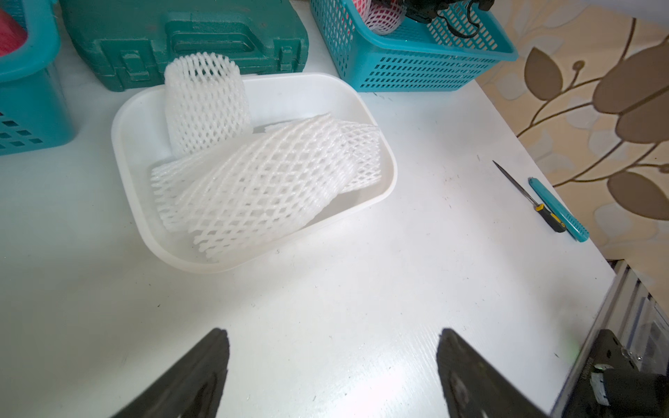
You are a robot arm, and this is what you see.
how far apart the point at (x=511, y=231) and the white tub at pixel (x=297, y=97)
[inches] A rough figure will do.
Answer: about 16 inches
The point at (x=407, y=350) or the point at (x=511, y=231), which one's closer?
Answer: the point at (x=407, y=350)
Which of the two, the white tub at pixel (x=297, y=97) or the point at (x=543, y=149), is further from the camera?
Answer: the point at (x=543, y=149)
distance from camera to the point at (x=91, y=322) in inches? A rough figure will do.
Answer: about 7 inches
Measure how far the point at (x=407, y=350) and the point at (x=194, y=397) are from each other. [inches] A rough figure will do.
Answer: about 9 inches
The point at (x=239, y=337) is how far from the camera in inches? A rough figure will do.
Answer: about 8 inches
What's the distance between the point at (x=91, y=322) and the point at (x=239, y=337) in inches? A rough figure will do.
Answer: about 4 inches
